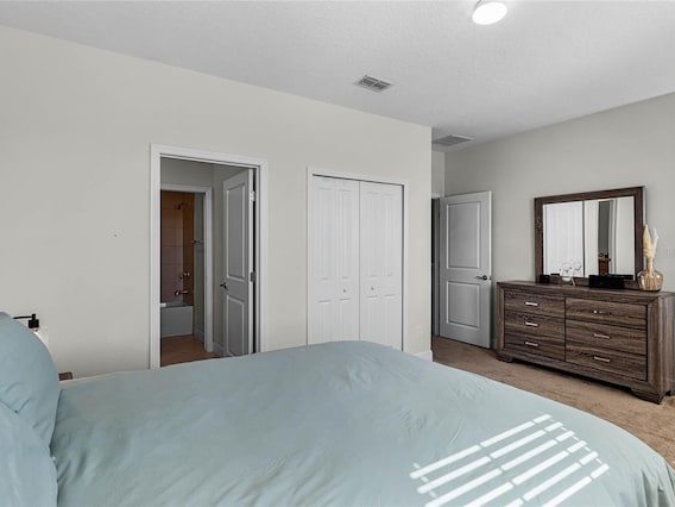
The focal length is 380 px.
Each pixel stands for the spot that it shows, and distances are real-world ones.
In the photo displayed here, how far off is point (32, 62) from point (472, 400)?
3.21 m

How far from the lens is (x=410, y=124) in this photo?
424 cm

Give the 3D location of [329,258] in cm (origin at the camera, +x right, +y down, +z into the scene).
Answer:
(-8, 5, 371)

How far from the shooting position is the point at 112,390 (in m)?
1.50

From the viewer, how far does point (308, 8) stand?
2200 mm

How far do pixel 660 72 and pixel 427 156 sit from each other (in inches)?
79.9

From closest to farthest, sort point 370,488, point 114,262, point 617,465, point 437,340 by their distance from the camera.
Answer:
point 370,488 → point 617,465 → point 114,262 → point 437,340

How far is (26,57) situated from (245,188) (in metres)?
1.71

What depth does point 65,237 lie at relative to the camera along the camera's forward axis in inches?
97.6

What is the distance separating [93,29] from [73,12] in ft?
0.56

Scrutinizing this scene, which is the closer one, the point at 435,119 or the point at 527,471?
the point at 527,471

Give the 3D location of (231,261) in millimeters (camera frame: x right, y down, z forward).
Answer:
(-1084, 79, 3827)

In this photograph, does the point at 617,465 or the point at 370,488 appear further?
the point at 617,465

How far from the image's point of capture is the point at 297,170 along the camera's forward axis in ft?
11.5

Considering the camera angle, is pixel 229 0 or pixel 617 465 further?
pixel 229 0

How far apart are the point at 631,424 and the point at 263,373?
2.82 m

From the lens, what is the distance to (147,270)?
277cm

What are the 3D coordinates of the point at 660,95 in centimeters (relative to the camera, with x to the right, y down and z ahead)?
(292, -143, 356)

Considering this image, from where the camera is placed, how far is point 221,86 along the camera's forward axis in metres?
3.09

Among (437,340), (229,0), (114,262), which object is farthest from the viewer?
(437,340)

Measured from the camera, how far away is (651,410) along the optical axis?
314 cm

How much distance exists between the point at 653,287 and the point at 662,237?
48 centimetres

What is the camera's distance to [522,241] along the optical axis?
4.73m
